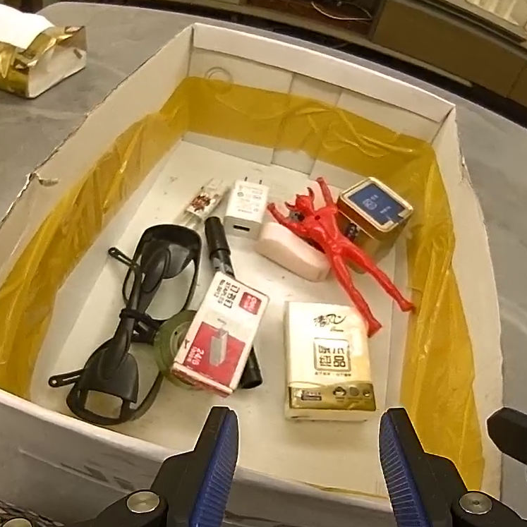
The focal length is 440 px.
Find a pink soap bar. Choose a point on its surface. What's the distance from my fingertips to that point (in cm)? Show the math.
Where the fingertips would meet: pixel (302, 421), depth ≈ 13.1 cm
Pink soap bar: pixel (280, 245), depth ≈ 31.1 cm
Ahead = object depth - fingertip depth = 31.1 - 13.1 = 18.0 cm
Right of the fingertips ≈ -1.7 cm
Down from the fingertips ≈ -8.0 cm
Total distance = √(ahead² + right² + down²) = √(18.0² + (-1.7)² + (-8.0)²) = 19.8 cm
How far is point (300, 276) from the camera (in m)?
0.326
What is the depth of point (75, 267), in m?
0.242
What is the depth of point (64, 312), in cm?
24.1
